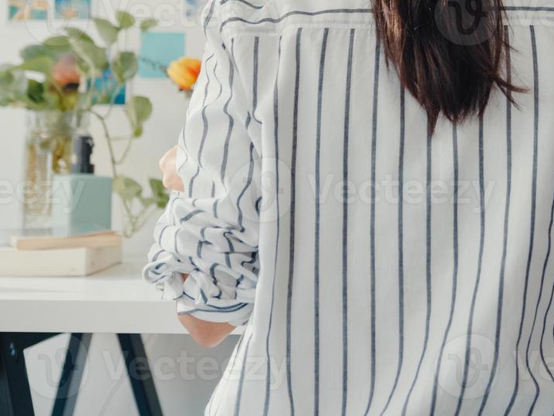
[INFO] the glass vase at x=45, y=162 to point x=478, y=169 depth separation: 71.8 centimetres
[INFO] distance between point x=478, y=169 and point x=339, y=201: 11.6 centimetres
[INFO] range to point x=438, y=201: 108.2 centimetres
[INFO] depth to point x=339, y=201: 108.2 centimetres
